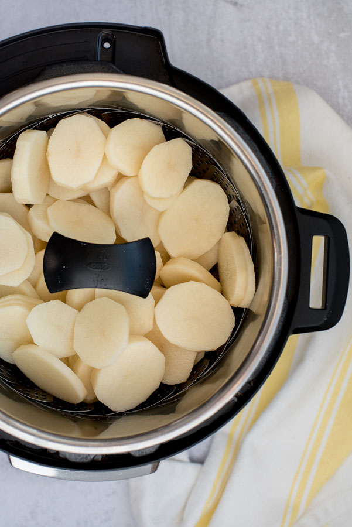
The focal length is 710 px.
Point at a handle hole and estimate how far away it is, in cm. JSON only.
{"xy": [318, 272], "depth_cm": 62.1}
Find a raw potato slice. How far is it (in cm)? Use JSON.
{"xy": [130, 375], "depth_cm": 52.0}
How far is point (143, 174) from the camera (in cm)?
51.4
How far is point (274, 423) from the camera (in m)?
0.62
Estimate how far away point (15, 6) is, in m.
0.64
